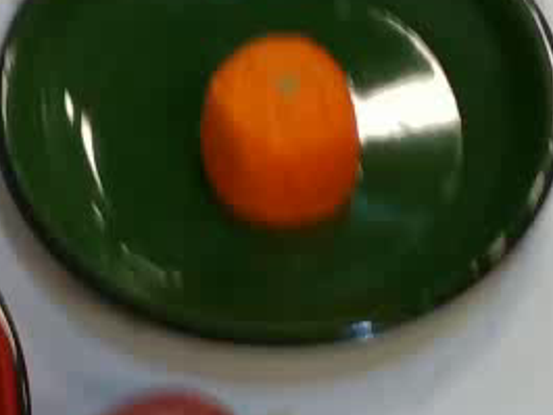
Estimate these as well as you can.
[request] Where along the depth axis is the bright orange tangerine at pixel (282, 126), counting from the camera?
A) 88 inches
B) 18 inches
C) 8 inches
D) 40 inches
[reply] B
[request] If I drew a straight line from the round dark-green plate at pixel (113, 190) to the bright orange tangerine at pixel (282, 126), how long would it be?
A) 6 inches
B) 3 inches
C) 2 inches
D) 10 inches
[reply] B
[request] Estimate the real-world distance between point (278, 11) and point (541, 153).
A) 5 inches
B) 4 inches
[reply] A
